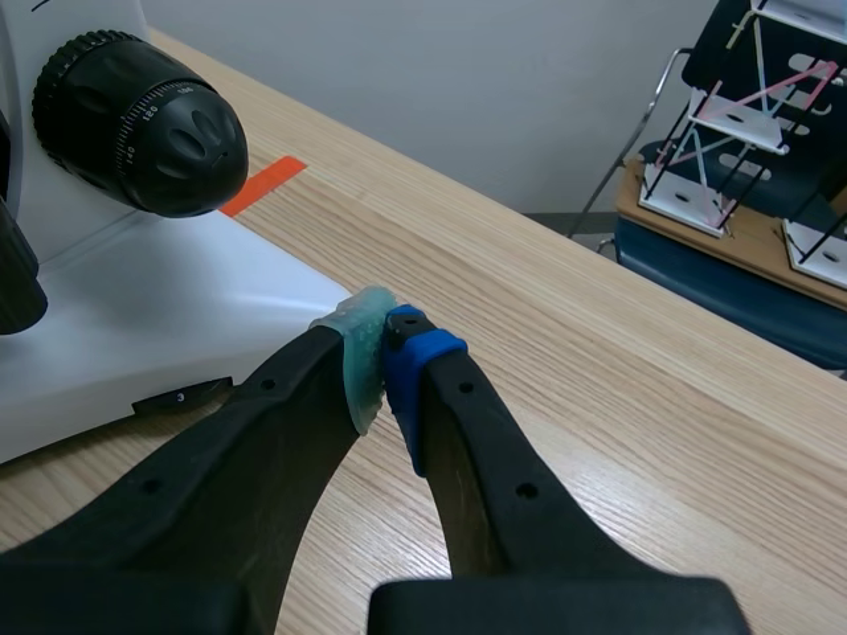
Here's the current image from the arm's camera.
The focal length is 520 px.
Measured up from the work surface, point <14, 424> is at thirty-eight millimetres.
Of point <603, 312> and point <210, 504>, point <210, 504> is higher.
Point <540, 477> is one hundred seventy-seven millimetres above the work surface.
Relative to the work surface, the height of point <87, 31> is one hundred fifty-two millimetres.
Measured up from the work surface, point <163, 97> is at one hundred forty-six millimetres.
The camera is two hundred forty-two millimetres above the work surface.
